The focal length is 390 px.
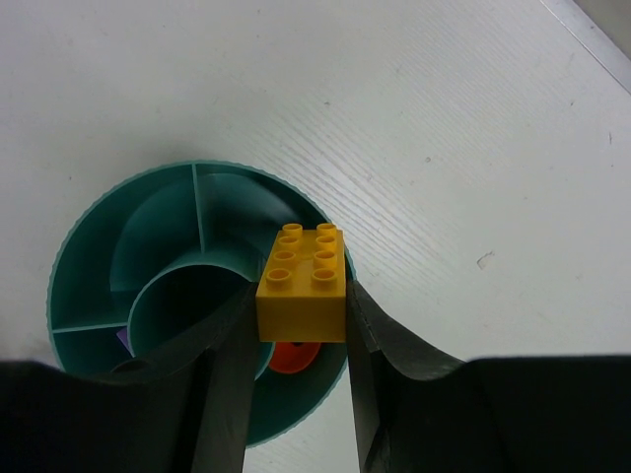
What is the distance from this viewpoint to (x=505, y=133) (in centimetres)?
30.2

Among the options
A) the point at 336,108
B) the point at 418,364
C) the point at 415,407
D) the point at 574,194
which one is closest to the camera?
the point at 415,407

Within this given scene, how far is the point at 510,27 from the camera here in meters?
0.29

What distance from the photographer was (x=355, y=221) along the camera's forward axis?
0.961 ft

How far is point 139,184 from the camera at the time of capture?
0.19 metres

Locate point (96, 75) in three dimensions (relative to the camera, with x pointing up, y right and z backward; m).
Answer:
(0.108, -0.145, -0.253)

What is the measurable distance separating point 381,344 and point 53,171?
10.44 inches

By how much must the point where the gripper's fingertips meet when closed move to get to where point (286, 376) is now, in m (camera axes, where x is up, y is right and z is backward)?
(-0.065, -0.014, -0.089)

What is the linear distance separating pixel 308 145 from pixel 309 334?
0.18m

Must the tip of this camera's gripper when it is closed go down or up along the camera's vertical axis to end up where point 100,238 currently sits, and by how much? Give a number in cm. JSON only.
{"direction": "up", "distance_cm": 1.9}

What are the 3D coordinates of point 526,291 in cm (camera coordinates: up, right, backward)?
(-4.3, 17.5, -32.3)

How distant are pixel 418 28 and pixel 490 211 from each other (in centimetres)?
14.9

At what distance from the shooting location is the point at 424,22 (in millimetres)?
281

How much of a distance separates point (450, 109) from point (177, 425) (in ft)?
0.95

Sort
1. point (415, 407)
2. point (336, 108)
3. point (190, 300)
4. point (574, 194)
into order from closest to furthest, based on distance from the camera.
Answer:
point (415, 407) → point (190, 300) → point (336, 108) → point (574, 194)

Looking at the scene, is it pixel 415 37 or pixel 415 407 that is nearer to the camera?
pixel 415 407

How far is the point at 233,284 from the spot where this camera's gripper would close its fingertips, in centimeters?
11.6

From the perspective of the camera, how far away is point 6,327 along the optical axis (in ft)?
0.87

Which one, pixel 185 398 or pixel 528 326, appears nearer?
pixel 185 398

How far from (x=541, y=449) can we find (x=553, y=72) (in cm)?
35.2

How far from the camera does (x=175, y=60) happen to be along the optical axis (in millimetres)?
259

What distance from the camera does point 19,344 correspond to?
26.8cm

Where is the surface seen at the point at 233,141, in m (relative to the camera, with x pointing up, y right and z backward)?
(0.068, -0.059, -0.272)

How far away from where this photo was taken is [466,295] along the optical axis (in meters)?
0.32

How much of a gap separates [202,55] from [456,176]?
8.03 inches

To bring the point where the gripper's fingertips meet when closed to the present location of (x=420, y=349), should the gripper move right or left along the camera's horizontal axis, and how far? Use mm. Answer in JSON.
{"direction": "right", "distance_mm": 27}
